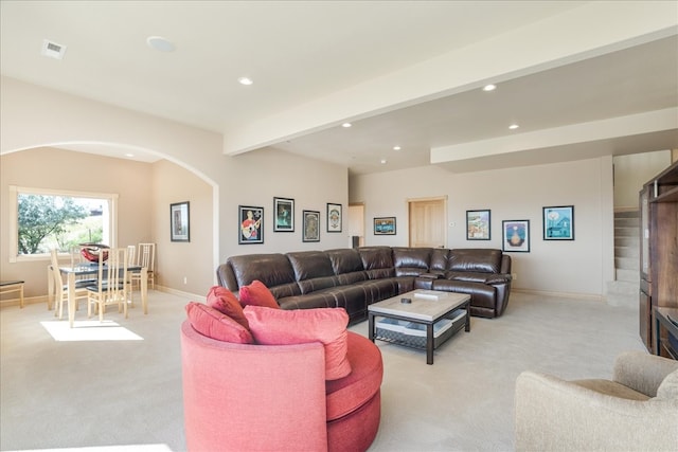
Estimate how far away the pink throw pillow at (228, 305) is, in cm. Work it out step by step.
Endpoints: (206, 297), (248, 323)
Real span ≈ 29.1 cm
Span in pixels = √((248 - 206)² + (323 - 297)²) = 49 px
Focal length ≈ 320 px
Depth = focal length · real span / span in pixels = 320 · 29.1 / 49 = 190.0 cm
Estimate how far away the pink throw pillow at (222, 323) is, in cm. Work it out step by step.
Endpoints: (185, 308), (253, 343)
Real span ≈ 39.1 cm
Span in pixels = √((253 - 185)² + (343 - 308)²) = 76 px
Depth = focal length · real span / span in pixels = 320 · 39.1 / 76 = 164.6 cm
